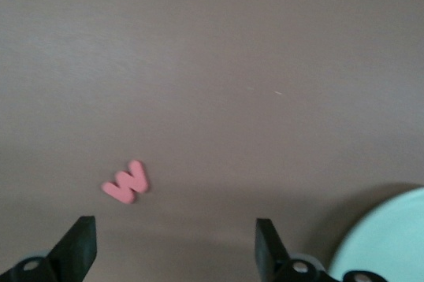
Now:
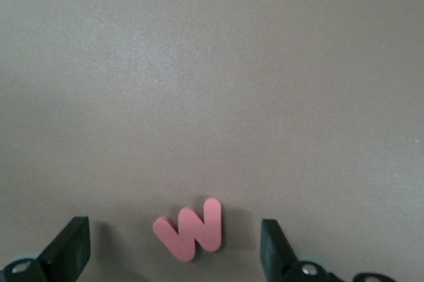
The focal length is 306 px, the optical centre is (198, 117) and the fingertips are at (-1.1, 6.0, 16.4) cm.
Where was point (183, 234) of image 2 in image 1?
[123, 187]
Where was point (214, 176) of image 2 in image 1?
[133, 147]
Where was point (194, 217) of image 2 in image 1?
[127, 176]
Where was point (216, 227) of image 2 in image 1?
[142, 177]
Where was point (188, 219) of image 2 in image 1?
[123, 178]
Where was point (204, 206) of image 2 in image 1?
[131, 167]
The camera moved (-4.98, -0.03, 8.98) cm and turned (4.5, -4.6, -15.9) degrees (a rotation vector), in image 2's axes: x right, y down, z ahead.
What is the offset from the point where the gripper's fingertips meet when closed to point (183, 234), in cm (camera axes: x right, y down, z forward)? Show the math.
Same point in image 1: (123, 187)
Lens distortion: small
Without the rotation = (123, 187) rotated by (-4.5, 4.6, 15.9) degrees = (128, 191)
Disparity in x = 128 - 183 = -55 px
Pixels from centre = 128 - 198 = -70 px
Depth = (focal length * move right - pixels from centre * move ahead) / disparity = (306 * (-4.98) - (-70) * 8.98) / (-55) = (-1523.88 - (-628.6)) / (-55) = -895.28 / (-55) = 16.3 cm
Right of the camera = (x - centre x) * depth / focal length = (183 - 198) * 16.3 / 306 = -0.8 cm
Down from the camera = (y - centre y) * depth / focal length = (234 - 117) * 16.3 / 306 = 6.2 cm
From the fingertips = (right, down, depth) - fingertips = (-0.8, 6.2, 16.3) - (-1.1, 6.0, 16.4) = (0.3, 0.2, -0.1) cm
Would closing now pinch that exact spot? yes
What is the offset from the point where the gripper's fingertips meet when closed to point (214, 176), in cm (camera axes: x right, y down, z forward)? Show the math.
Same point in image 1: (133, 147)
Lens distortion: small
Without the rotation = (133, 147) rotated by (-4.5, 4.6, 15.9) degrees = (149, 155)
Disparity in x = 149 - 214 = -65 px
Pixels from centre = 149 - 198 = -49 px
Depth = (focal length * move right - pixels from centre * move ahead) / disparity = (306 * (-4.98) - (-49) * 8.98) / (-65) = (-1523.88 - (-440.02)) / (-65) = -1083.86 / (-65) = 16.7 cm
Right of the camera = (x - centre x) * depth / focal length = (214 - 198) * 16.7 / 306 = 0.9 cm
Down from the camera = (y - centre y) * depth / focal length = (176 - 117) * 16.7 / 306 = 3.2 cm
From the fingertips = (right, down, depth) - fingertips = (0.9, 3.2, 16.7) - (-1.1, 6.0, 16.4) = (2.0, -2.8, 0.3) cm
Would closing now pinch that exact spot? no
